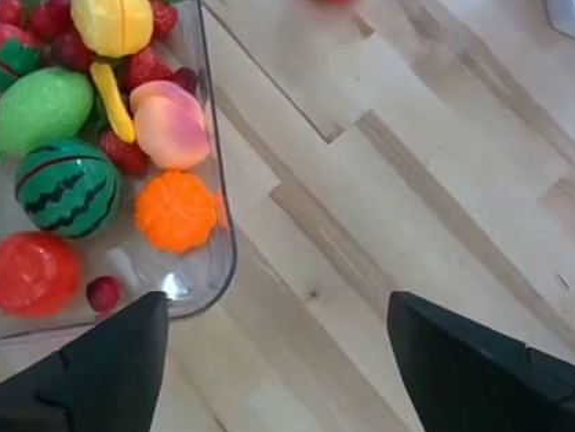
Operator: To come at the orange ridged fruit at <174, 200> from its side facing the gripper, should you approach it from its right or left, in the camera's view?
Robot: Right.
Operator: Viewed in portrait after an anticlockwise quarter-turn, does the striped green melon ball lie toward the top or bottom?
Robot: Bottom.
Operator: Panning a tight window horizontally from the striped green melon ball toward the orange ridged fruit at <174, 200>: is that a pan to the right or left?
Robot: Right.
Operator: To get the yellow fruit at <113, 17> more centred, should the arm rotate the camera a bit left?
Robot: Yes.
